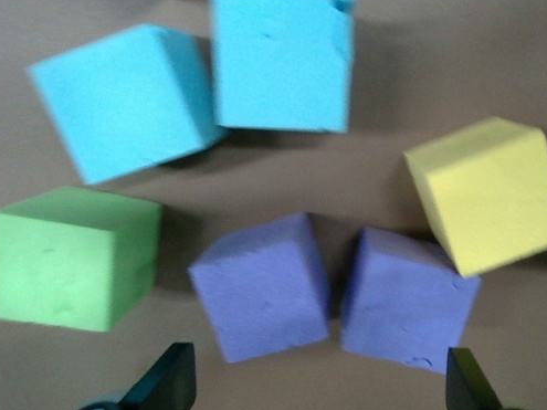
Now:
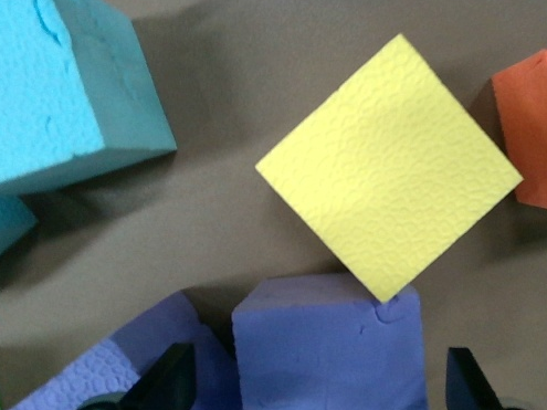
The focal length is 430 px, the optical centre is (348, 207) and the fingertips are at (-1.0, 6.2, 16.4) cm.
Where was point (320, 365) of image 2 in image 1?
[410, 298]
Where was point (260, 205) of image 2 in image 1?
[383, 178]
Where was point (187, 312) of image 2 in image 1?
[307, 228]
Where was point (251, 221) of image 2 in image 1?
[372, 186]
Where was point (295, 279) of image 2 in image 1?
[390, 234]
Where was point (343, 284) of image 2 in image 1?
[426, 251]
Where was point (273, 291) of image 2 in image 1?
[383, 240]
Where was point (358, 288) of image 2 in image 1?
[441, 259]
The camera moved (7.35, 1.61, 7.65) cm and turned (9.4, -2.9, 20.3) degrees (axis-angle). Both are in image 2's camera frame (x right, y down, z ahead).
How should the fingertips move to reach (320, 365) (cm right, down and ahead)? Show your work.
Same point in image 1: (410, 298)
Lens distortion: small
With the camera's turn undone = (410, 298) rotated by (-9.4, 2.9, -20.3) degrees = (478, 342)
Parallax in x = 478 - 320 = 158 px
Pixels from centre = 478 - 348 = 130 px
Depth = (focal length · move right - pixels from centre · move ahead) / parallax = (430 · 7.35 - 130 · 7.65) / 158 = (3160.5 - 994.5) / 158 = 2166 / 158 = 13.7 cm
Right of the camera = (x - centre x) · depth / focal length = (320 - 348) · 13.7 / 430 = -0.9 cm
Down from the camera = (y - centre y) · depth / focal length = (365 - 207) · 13.7 / 430 = 5.0 cm
Offset = (right, down, depth) - fingertips = (-0.9, 5.0, 13.7) - (-1.0, 6.2, 16.4) = (0.1, -1.2, -2.7) cm
Is that point where the fingertips would close? maybe
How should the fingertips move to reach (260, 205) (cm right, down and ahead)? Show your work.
Same point in image 1: (383, 178)
Lens distortion: small
With the camera's turn undone = (383, 178) rotated by (-9.4, 2.9, -20.3) degrees = (405, 233)
Parallax in x = 405 - 260 = 145 px
Pixels from centre = 405 - 348 = 57 px
Depth = (focal length · move right - pixels from centre · move ahead) / parallax = (430 · 7.35 - 57 · 7.65) / 145 = (3160.5 - 436.05) / 145 = 2724.45 / 145 = 18.8 cm
Right of the camera = (x - centre x) · depth / focal length = (260 - 348) · 18.8 / 430 = -3.8 cm
Down from the camera = (y - centre y) · depth / focal length = (205 - 207) · 18.8 / 430 = -0.1 cm
Offset = (right, down, depth) - fingertips = (-3.8, -0.1, 18.8) - (-1.0, 6.2, 16.4) = (-2.8, -6.3, 2.4) cm
Is that point where the fingertips would close? no
